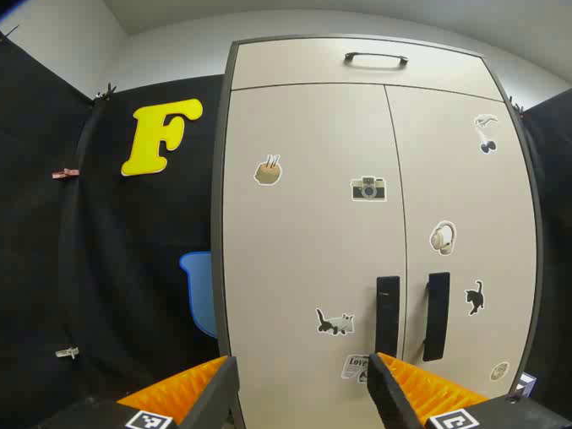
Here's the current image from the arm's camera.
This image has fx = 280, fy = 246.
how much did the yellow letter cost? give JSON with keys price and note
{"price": null, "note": "can't tell the price from a photo"}
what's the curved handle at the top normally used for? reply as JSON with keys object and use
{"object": "curved handle", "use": "gripping to pull open the panel it's fixed to"}
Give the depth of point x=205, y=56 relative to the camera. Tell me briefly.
Maybe 0.918 m.
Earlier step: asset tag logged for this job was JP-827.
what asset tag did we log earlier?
JP-827
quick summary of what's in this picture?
A two-door cream cabinet with stickers and black handles, with black cloth and a yellow letter F to its left and orange-and-black gripper fingers at the bottom.
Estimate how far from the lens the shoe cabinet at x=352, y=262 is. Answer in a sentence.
That's 0.351 m.
